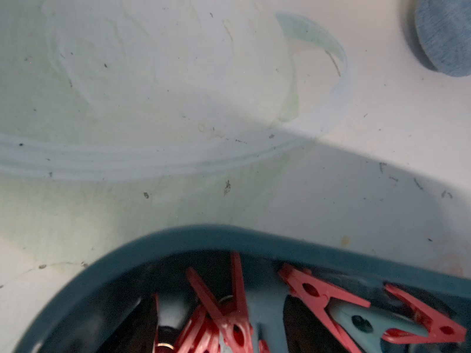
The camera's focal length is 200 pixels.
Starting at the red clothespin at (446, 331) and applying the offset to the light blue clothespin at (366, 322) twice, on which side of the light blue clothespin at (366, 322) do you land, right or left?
Left.

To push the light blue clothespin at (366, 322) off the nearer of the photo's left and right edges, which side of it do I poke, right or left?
Left.

